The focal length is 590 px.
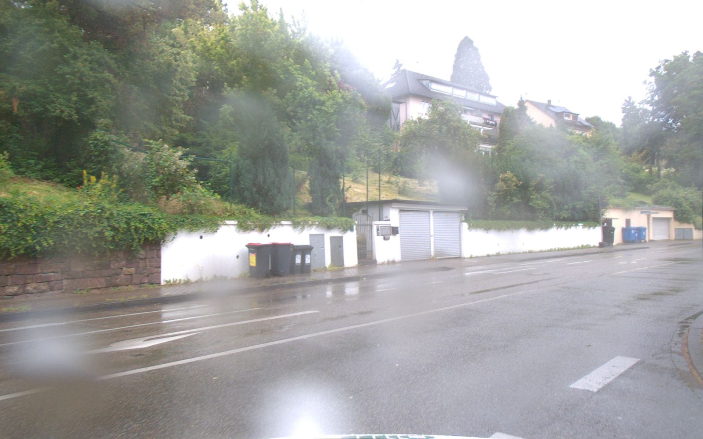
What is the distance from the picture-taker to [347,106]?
79.4 ft

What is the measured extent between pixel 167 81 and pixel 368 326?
22344 mm

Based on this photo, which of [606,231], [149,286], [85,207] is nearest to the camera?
[85,207]

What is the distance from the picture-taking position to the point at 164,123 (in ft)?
92.6

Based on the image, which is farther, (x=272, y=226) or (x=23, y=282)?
(x=272, y=226)

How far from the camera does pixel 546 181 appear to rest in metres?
35.7

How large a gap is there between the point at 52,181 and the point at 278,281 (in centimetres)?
775

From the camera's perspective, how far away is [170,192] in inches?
672

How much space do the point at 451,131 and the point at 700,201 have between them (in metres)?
42.4

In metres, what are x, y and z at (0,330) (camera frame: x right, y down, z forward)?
(-7.75, 2.38, 12.86)

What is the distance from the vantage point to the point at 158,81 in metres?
27.6

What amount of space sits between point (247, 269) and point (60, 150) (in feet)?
24.6

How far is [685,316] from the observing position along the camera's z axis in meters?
9.18

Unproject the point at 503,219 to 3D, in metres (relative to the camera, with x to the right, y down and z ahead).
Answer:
(7.91, 0.20, 31.85)

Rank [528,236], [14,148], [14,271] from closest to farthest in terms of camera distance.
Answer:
[14,271] → [14,148] → [528,236]

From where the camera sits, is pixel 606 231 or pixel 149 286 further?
pixel 606 231

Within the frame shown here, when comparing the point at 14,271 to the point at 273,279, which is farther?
the point at 273,279

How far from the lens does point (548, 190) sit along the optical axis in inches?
1479

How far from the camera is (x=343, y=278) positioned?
18374 mm

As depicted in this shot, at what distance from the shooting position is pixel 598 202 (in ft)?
136

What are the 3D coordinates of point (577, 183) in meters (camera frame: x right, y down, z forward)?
(14.77, -2.06, 39.66)

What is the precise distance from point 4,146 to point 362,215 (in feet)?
45.2

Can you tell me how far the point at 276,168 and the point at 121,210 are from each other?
615 centimetres
